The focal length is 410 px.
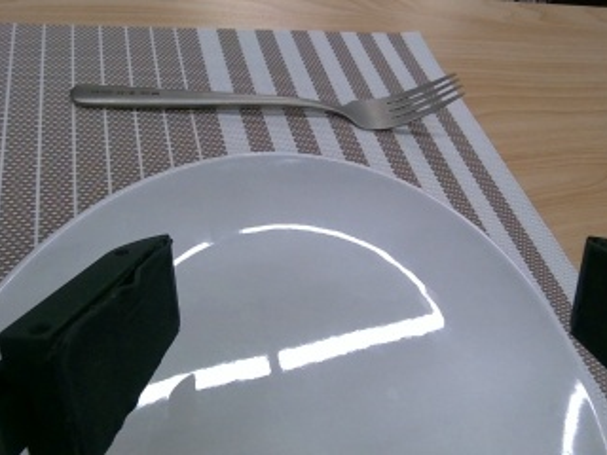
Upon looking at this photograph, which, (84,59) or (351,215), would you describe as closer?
(351,215)

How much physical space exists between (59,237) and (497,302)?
0.16 meters

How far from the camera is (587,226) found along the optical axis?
21.0 cm

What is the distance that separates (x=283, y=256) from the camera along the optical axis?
0.539ft

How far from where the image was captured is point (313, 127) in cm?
21.5

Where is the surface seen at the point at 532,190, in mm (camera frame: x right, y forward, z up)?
(126, 218, 20)

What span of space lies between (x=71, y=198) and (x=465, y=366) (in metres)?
0.17

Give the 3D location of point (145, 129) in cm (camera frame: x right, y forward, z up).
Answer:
(-7.3, 19.6, 4.5)

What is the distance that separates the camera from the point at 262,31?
0.834 feet

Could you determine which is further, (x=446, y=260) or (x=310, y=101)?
(x=310, y=101)

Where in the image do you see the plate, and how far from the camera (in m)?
[275,277], 0.159 m

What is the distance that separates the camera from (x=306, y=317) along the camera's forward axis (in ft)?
0.50

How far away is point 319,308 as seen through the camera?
15.6cm

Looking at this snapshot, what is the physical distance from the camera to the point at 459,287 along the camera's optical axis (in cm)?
16.5

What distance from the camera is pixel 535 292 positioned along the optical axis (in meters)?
0.16

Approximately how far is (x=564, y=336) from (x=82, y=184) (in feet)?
0.66

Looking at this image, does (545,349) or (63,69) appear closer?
(545,349)

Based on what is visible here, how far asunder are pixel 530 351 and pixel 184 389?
125mm
